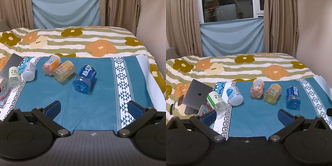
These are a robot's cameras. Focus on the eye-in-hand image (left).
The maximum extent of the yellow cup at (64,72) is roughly 9.4 cm.
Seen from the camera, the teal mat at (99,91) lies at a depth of 37.5 cm.
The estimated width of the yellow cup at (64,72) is 5.7 cm.
